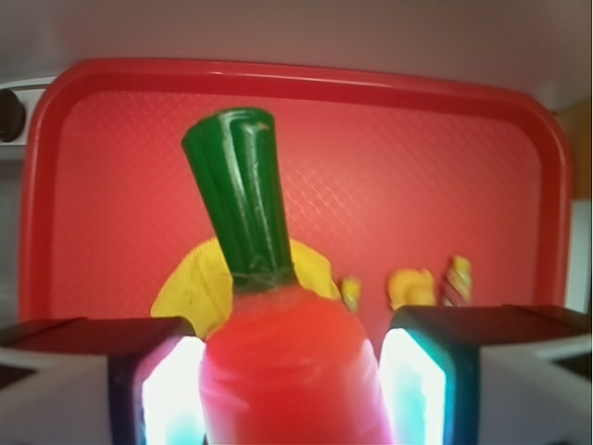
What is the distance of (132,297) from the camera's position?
0.220 meters

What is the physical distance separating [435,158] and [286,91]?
119mm

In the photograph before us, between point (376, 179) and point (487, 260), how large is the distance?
104 mm

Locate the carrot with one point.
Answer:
[288,372]

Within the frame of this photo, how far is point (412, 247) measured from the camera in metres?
0.221

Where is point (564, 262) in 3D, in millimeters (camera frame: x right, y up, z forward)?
(209, -26, 207)

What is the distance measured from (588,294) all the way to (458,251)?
0.131 meters

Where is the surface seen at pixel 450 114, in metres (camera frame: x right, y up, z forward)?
(0.127, 0.084, 0.222)

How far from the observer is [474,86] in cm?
21.2

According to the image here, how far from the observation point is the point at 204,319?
199 mm

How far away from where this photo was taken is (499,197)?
222 mm

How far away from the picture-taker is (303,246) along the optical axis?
211 mm

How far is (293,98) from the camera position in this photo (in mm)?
222

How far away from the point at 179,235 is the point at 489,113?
248mm

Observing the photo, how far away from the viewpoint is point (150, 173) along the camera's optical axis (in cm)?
22.0
